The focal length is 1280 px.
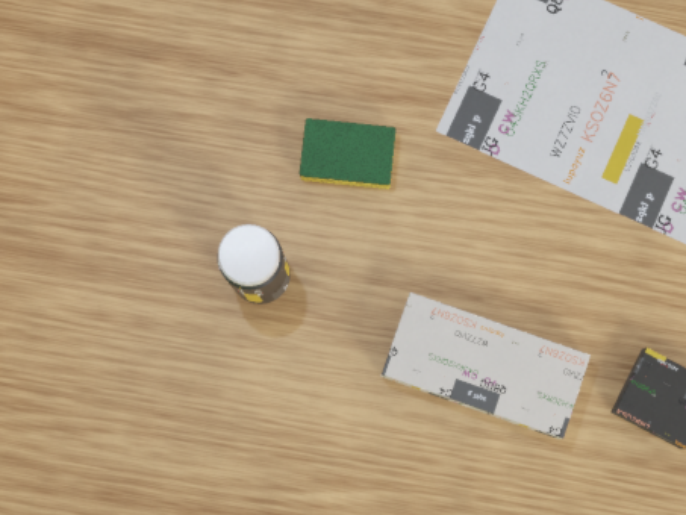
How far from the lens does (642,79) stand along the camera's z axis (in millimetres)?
1361

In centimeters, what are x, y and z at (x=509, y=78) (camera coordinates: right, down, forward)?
(17.8, -19.2, 136.4)

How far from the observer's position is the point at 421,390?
4.257 ft

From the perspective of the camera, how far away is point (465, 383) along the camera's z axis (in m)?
1.278

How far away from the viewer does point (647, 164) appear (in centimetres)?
134.6

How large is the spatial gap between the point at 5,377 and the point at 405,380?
1.338 ft

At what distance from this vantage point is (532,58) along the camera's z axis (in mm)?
1367

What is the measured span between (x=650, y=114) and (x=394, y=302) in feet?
1.115

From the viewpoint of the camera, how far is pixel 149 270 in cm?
134.1

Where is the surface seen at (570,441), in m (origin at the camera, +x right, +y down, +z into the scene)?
(0.232, 0.188, 1.304)

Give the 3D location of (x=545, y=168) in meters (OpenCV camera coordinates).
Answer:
(0.215, -0.094, 1.348)

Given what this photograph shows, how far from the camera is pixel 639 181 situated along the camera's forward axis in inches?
52.90

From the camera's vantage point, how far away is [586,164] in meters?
1.348

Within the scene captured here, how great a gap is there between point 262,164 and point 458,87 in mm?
223

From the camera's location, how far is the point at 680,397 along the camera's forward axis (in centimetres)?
128.1
